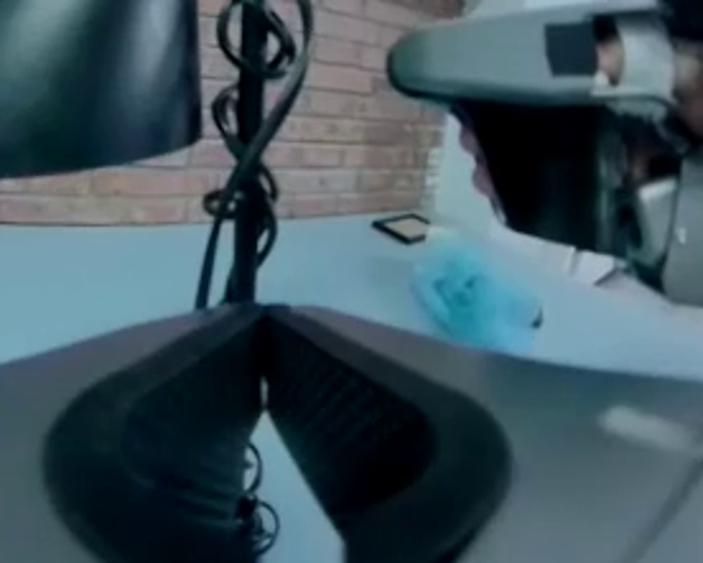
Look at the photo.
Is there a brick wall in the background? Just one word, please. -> Yes
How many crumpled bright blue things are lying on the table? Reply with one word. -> One
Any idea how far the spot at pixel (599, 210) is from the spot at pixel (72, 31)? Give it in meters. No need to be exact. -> 0.20
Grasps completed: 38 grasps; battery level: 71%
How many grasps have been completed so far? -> 38 grasps
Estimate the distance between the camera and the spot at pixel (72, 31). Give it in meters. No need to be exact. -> 0.07
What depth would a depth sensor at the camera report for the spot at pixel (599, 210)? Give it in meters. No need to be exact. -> 0.15
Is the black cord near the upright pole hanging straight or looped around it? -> The black cord is looped and twisted around the pole.
